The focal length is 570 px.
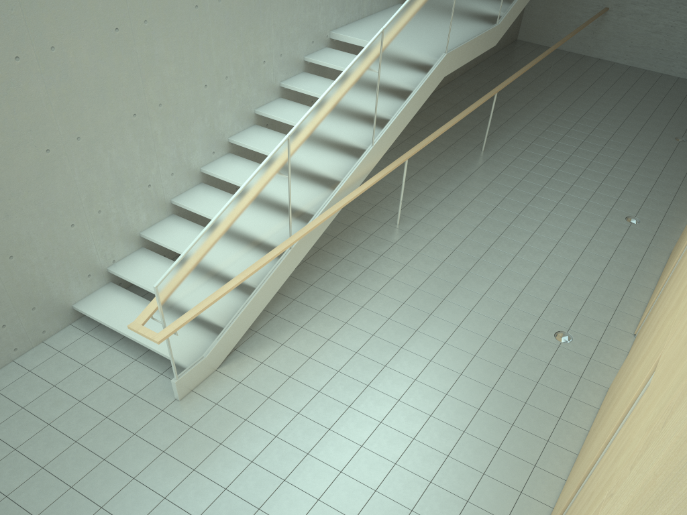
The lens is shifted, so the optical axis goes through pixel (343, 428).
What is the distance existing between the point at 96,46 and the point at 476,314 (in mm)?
4125

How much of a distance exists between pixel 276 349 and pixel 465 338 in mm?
1898

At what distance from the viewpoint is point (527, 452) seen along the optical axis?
4.81 m

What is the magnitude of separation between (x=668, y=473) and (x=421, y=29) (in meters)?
6.09

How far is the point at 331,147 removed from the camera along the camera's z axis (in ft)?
17.4

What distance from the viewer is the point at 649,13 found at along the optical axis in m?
11.1

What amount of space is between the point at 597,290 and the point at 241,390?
418cm

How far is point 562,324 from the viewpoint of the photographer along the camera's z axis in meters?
5.98

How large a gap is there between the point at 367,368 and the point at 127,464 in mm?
2283

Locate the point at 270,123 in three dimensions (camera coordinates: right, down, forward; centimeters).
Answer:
(-87, -362, 677)

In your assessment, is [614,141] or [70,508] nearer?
[70,508]

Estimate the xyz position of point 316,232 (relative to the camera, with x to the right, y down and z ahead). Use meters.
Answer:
(-0.27, -1.96, 5.71)

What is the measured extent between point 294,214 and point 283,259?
0.41 metres

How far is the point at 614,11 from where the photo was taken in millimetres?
11338

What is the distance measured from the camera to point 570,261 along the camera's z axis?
678cm

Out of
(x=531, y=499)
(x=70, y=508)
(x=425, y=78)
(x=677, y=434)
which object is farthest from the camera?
(x=425, y=78)

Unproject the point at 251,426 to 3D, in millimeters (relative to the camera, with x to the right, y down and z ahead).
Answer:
(-783, -16, 4835)

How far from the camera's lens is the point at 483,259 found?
6.71 meters

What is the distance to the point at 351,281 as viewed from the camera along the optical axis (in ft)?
20.6

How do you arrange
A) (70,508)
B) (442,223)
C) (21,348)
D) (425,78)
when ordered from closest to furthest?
(70,508), (21,348), (425,78), (442,223)

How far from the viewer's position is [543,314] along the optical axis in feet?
20.0

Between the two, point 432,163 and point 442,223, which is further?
point 432,163

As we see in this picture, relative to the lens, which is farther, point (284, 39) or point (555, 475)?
point (284, 39)
